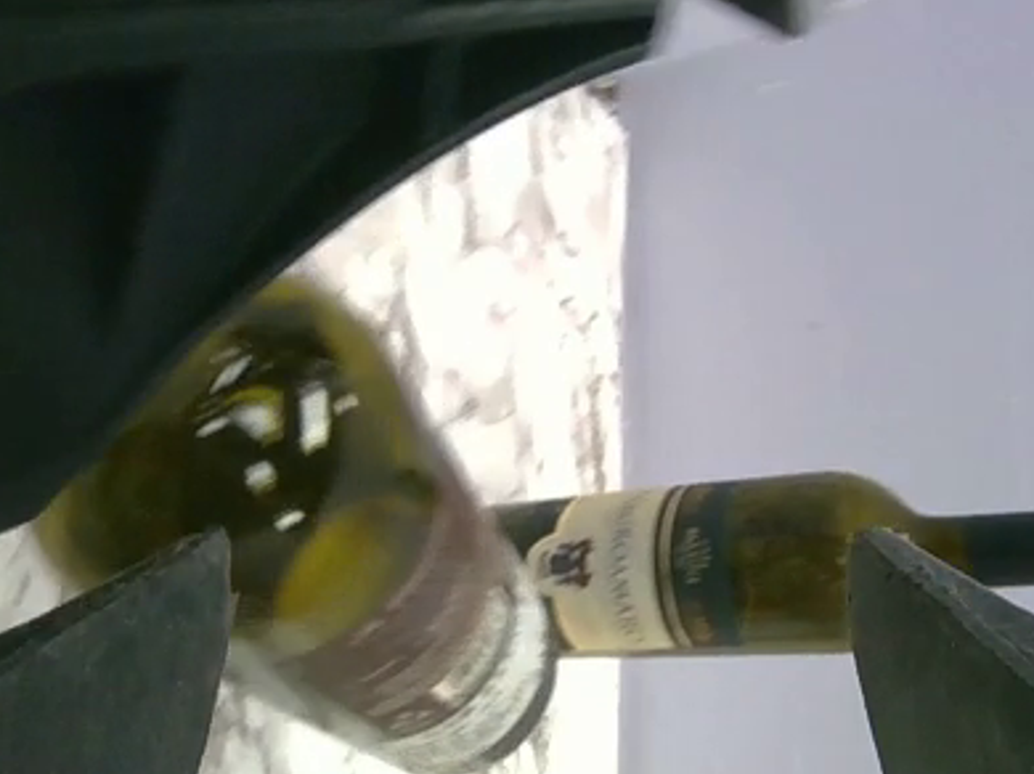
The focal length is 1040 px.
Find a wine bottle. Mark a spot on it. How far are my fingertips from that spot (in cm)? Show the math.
Where the fingertips would meet: pixel (537, 560), depth ≈ 14.9 cm
Wine bottle: pixel (733, 568), depth ≈ 41.3 cm
Forward = object depth − fingertip depth = 41.3 − 14.9 = 26.4 cm
Right of the fingertips ≈ 6.7 cm
Down from the fingertips ≈ 3.8 cm
Total distance = √(forward² + right² + down²) = √(26.4² + 6.7² + 3.8²) = 27.5 cm
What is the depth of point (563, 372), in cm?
62.0
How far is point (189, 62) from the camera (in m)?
0.10
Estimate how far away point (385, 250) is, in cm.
48.8
